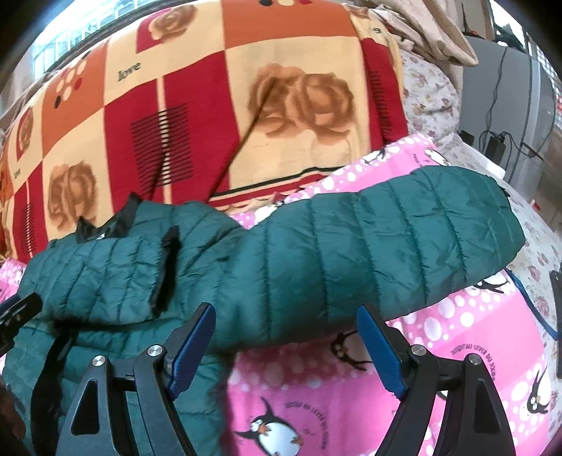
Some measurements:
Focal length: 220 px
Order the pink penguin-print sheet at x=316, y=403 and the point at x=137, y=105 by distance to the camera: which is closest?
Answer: The pink penguin-print sheet at x=316, y=403
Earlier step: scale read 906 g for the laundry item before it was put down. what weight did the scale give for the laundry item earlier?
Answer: 906 g
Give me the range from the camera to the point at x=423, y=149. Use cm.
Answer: 25.0 centimeters
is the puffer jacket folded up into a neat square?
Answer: No, a sleeve is stretched out
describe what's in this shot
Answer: A dark green quilted jacket lies with one sleeve stretched out over a pink penguin-print sheet, with a red, orange and cream rose-patterned blanket behind it and black and blue gripper fingers in front.
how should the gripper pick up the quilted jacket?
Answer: Pinch a fold of fabric firmly, lift slowly
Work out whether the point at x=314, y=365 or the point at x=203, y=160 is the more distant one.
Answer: The point at x=203, y=160
